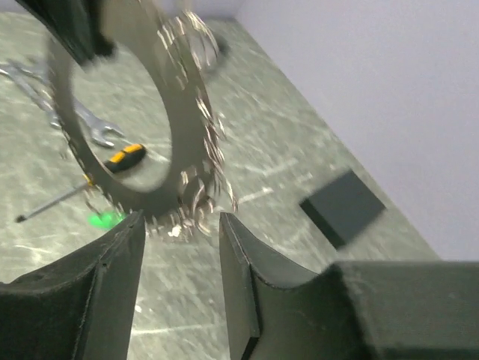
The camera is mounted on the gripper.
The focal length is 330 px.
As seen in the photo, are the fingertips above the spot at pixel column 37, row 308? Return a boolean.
True.

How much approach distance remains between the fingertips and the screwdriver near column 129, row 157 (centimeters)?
Approx. 24 centimeters.

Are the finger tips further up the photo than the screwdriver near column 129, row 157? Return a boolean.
False.

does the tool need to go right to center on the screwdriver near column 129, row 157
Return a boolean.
False

